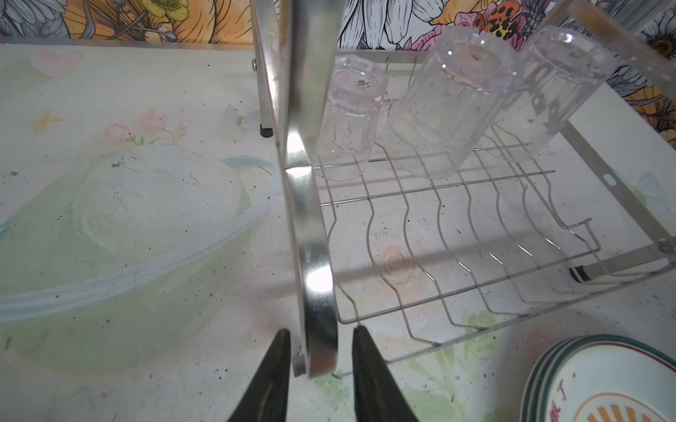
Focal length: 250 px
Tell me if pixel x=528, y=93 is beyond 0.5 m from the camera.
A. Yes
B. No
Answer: B. No
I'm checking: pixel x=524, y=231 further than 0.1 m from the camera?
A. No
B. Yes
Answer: B. Yes
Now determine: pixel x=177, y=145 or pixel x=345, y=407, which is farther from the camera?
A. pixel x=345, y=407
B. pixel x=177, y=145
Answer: B. pixel x=177, y=145
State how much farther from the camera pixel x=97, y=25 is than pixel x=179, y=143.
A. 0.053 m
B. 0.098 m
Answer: A. 0.053 m
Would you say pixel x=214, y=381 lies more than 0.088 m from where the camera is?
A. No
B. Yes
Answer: B. Yes
